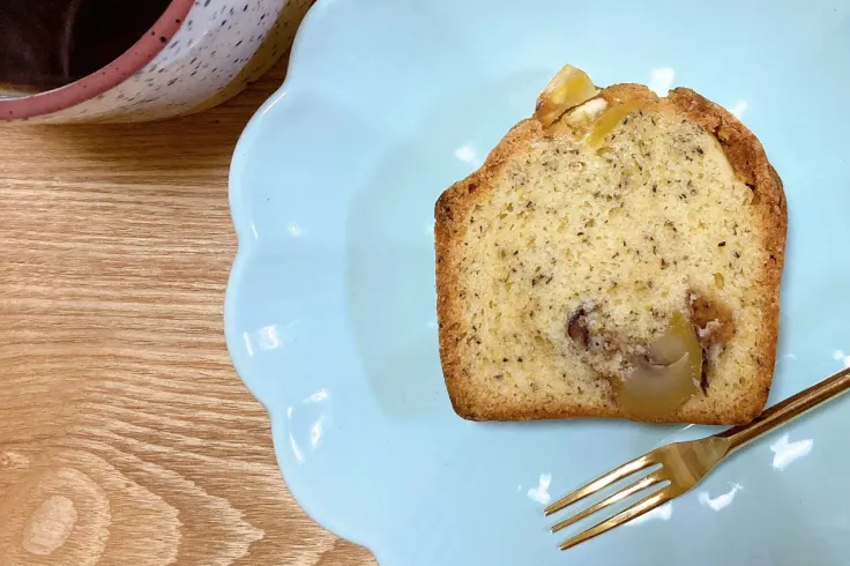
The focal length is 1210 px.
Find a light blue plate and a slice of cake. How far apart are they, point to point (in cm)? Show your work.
Light blue plate: at (844, 275), depth ≈ 27.9 cm
Slice of cake: at (612, 263), depth ≈ 26.4 cm
Offset across the image ≈ 5.4 cm
Depth offset = 27.9 − 26.4 = 1.5 cm
Total distance = √(offset across the image² + depth offset²) = √(5.4² + 1.5²) = 5.6 cm
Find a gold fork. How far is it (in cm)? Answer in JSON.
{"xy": [722, 444], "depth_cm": 26.9}
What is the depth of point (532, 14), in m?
0.28
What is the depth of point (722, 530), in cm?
27.5
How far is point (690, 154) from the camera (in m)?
0.27
